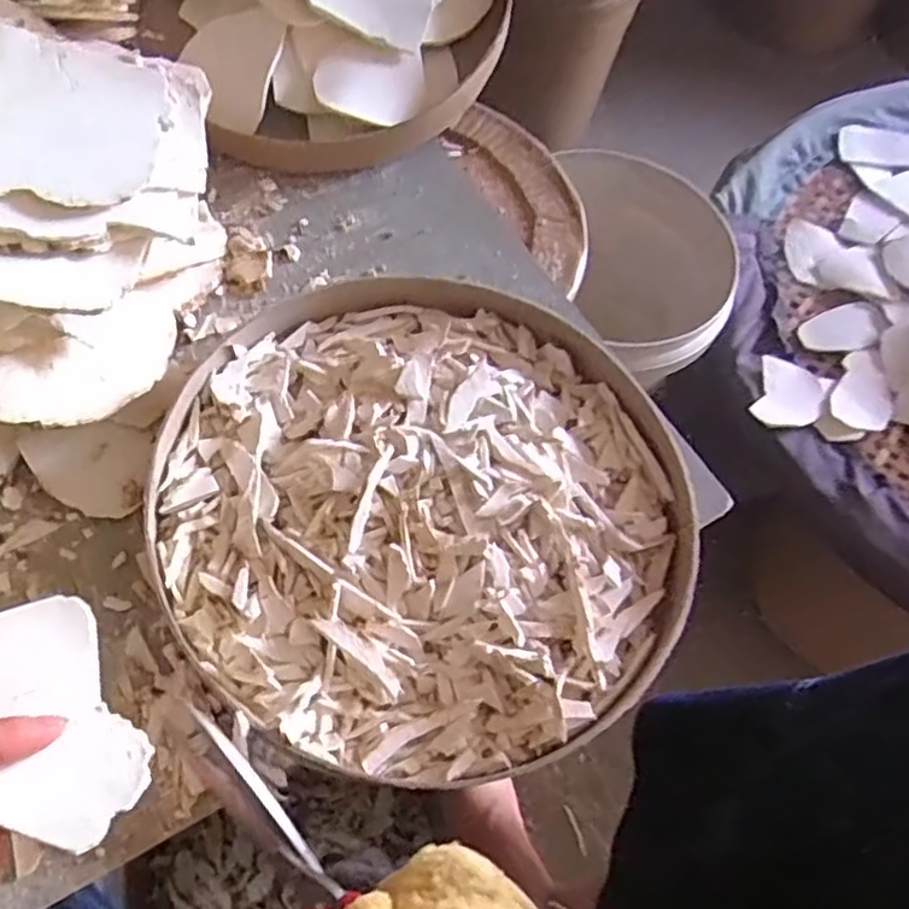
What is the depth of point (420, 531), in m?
0.412
